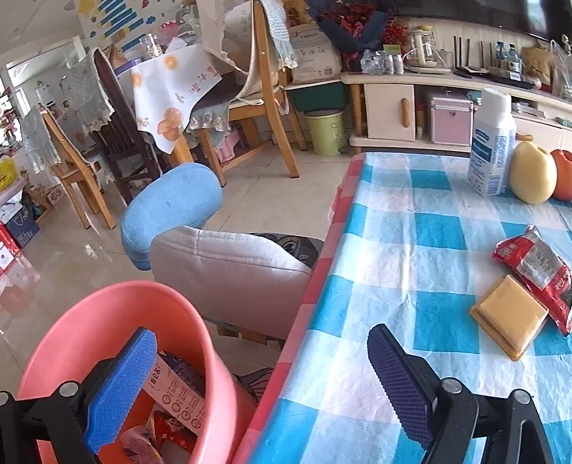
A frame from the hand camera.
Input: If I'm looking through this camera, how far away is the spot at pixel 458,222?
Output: 270 millimetres
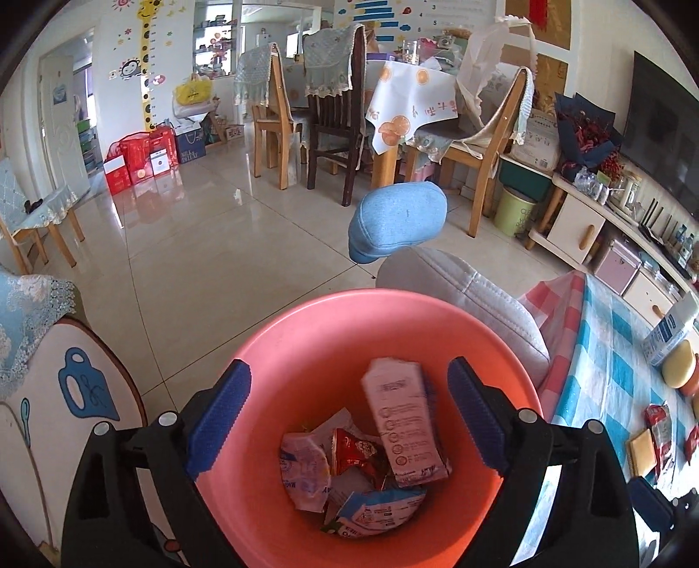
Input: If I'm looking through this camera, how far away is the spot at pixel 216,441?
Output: 71 millimetres
